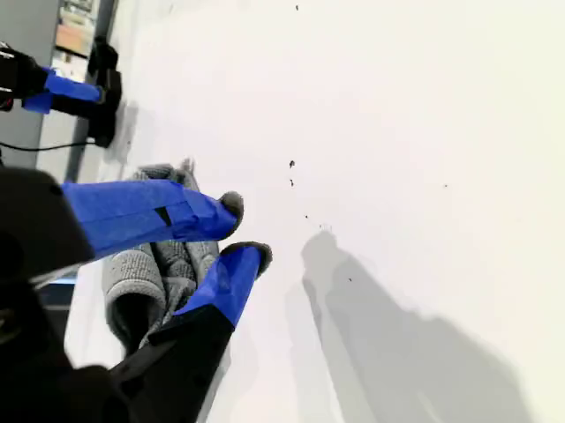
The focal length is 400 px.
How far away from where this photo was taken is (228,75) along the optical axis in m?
0.283

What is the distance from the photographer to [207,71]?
317 millimetres

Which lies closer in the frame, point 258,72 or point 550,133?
point 550,133

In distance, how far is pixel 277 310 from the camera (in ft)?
0.642

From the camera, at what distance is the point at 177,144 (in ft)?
1.157

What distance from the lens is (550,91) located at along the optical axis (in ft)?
0.359

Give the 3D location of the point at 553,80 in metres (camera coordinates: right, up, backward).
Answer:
(0.073, 0.036, -0.109)

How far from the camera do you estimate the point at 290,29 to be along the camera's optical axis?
0.222 metres

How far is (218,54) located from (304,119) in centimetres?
14.2

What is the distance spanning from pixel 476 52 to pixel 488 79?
0.037ft

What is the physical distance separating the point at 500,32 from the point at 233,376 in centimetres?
20.0

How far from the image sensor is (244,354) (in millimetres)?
215

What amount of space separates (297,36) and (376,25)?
0.061 meters

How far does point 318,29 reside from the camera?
201 millimetres

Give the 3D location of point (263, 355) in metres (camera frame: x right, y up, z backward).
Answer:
(-0.011, -0.072, -0.201)

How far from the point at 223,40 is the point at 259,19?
0.056 metres

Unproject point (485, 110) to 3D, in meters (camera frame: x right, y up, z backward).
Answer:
(0.062, 0.031, -0.124)

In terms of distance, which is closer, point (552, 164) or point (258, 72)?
point (552, 164)

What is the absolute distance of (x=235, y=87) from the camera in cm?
27.0
